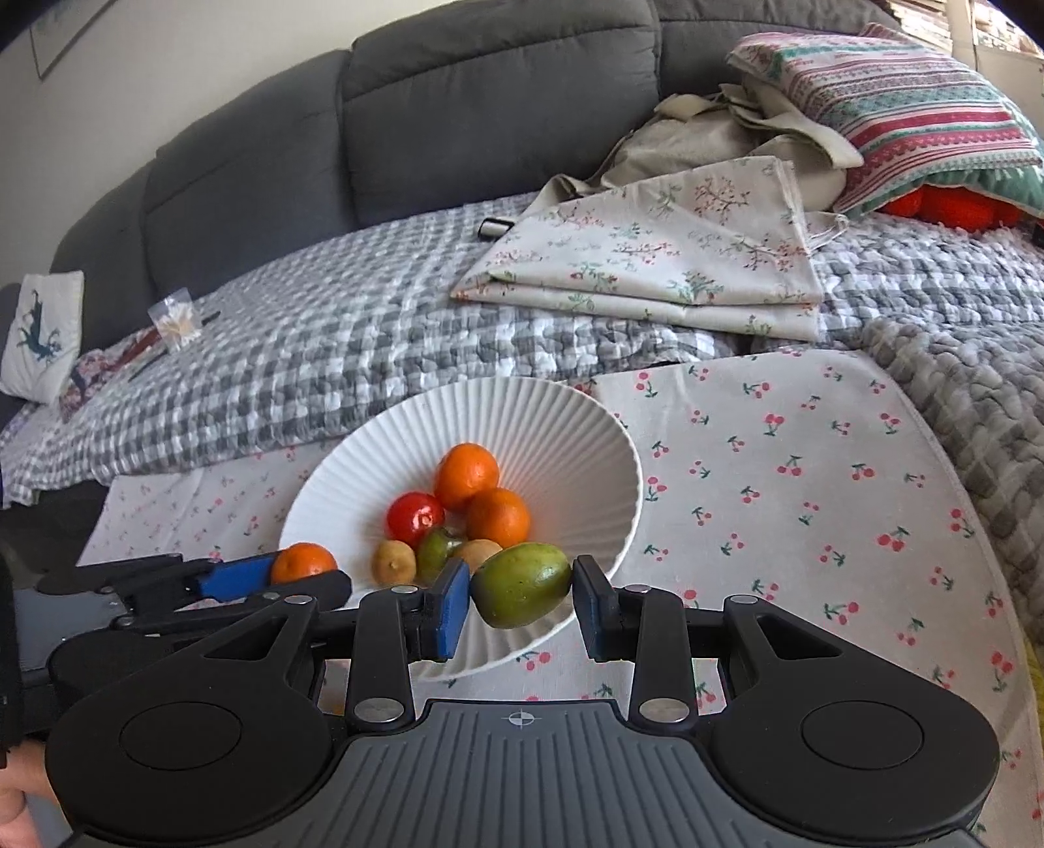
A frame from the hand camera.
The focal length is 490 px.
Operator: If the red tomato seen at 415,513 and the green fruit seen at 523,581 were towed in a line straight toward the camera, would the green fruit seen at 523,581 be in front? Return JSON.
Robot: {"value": "yes"}
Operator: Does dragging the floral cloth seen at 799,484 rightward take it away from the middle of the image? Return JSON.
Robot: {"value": "yes"}
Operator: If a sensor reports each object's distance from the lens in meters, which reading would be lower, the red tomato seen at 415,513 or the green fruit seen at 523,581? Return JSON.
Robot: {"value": "the green fruit"}
